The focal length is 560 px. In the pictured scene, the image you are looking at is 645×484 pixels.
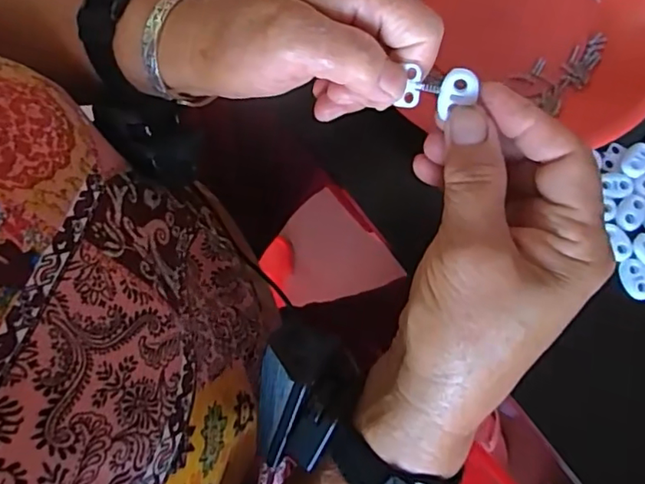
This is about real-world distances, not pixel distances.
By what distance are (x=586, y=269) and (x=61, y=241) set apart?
0.20 meters

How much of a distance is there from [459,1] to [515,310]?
25.2 cm

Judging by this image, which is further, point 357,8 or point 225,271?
point 225,271

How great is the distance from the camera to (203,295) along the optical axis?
0.32 meters

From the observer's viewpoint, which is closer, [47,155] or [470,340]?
[470,340]

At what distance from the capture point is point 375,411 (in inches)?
9.49

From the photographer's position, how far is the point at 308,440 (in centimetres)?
25.4

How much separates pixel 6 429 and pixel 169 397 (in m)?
0.06

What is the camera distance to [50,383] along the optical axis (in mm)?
200

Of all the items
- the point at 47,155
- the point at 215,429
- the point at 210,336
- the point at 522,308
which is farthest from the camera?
the point at 210,336

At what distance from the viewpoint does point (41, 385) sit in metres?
0.20

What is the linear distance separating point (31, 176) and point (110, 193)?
0.04 meters

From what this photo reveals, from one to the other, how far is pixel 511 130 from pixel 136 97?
18.2 centimetres

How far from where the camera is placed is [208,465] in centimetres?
25.2

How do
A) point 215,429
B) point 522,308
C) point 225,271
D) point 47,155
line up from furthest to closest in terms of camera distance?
point 225,271
point 215,429
point 47,155
point 522,308

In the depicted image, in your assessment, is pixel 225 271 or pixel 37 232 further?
pixel 225 271

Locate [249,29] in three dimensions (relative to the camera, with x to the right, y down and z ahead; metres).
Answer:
(-0.028, -0.083, 0.212)

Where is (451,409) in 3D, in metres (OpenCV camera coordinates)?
(0.049, 0.063, 0.222)

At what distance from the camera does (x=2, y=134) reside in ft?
0.72

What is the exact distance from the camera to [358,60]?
0.699ft

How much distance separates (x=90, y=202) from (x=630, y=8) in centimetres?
33.5

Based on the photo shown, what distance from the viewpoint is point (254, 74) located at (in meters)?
0.22

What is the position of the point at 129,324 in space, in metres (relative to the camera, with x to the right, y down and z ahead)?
(-0.078, 0.033, 0.234)
